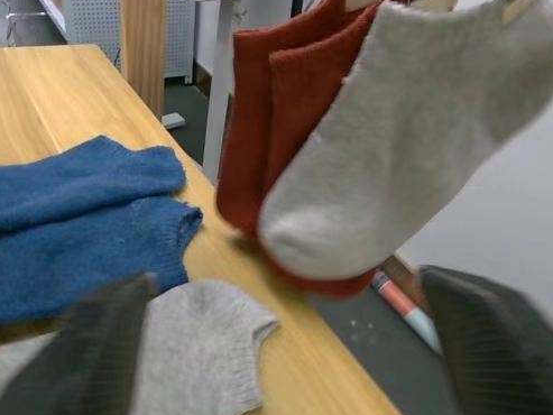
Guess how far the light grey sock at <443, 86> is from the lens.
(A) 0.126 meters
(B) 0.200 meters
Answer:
B
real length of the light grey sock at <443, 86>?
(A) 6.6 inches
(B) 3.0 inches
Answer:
A
